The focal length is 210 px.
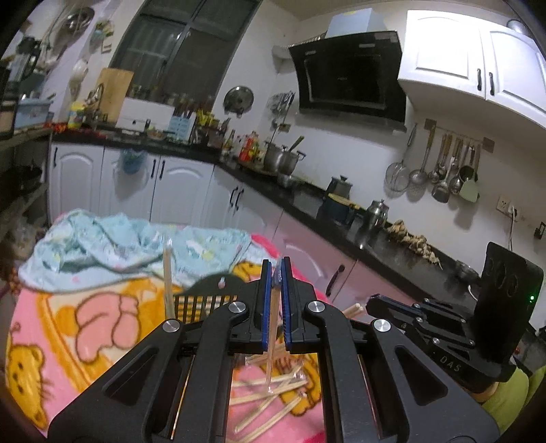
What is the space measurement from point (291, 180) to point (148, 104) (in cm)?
145.0

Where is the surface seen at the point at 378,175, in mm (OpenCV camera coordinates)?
(615, -240, 1097)

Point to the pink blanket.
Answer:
(102, 327)

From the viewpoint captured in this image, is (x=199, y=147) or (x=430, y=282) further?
(x=199, y=147)

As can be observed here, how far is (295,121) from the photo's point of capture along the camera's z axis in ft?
5.49

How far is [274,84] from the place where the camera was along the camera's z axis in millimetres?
1935

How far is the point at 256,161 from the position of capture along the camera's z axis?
175.6 cm

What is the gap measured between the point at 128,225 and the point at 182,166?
37.29 inches

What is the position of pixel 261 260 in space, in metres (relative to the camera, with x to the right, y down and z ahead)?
(-0.036, 0.143, 0.672)

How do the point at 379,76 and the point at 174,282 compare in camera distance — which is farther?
the point at 379,76

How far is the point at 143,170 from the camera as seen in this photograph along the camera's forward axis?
117.5cm

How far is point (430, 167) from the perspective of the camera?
0.85 m

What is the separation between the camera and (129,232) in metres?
0.46

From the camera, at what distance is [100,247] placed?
1.218 ft

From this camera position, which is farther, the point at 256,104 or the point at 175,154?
the point at 256,104

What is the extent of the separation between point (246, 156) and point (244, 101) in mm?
644

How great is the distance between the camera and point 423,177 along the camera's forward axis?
2.854ft

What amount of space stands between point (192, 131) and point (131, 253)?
1.62 metres
